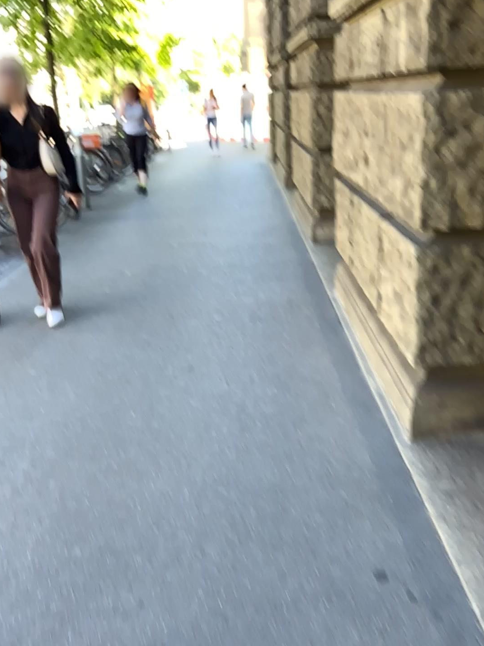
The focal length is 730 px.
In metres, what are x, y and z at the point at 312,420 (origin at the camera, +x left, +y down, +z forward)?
(-0.30, 0.41, 3.05)

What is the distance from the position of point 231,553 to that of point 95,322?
2690mm

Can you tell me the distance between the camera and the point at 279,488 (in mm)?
2535

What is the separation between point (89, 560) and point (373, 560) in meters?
0.86

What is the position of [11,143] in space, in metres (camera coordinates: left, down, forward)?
(1.43, -1.11, 4.59)

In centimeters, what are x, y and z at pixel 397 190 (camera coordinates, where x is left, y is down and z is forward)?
(-59, -50, 277)

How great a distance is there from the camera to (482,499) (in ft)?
7.60

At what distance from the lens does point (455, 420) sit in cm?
273

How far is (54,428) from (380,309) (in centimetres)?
154

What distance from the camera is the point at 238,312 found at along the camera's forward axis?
4.64m

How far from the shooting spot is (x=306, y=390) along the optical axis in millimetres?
3376

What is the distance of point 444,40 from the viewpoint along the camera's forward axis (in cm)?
235

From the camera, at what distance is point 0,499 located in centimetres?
259

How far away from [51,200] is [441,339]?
113 inches

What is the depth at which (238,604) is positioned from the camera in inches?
77.1

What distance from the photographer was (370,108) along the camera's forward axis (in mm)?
3219

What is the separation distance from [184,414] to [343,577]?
135 cm
